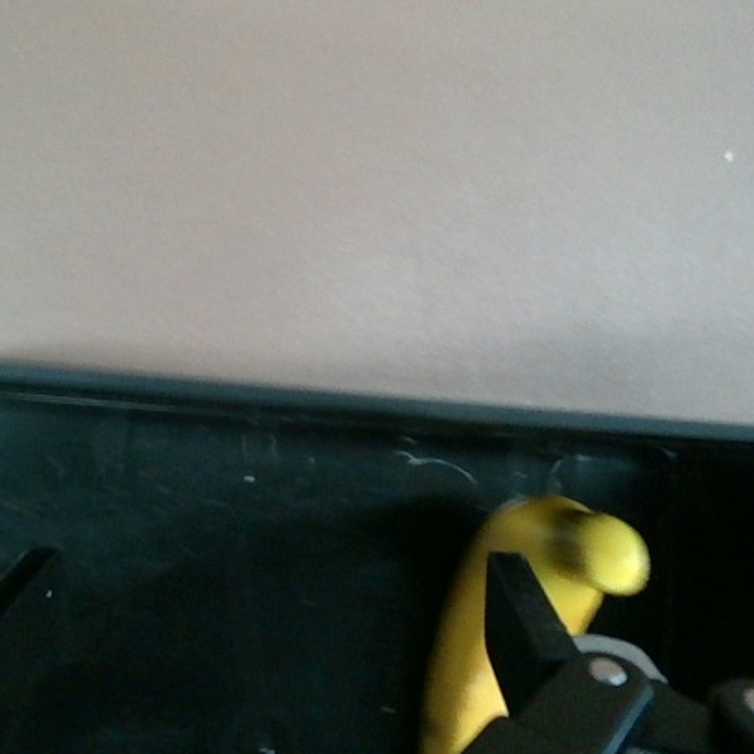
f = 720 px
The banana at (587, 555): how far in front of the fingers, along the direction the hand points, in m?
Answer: 0.007 m.
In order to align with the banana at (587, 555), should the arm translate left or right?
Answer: Hmm, right.
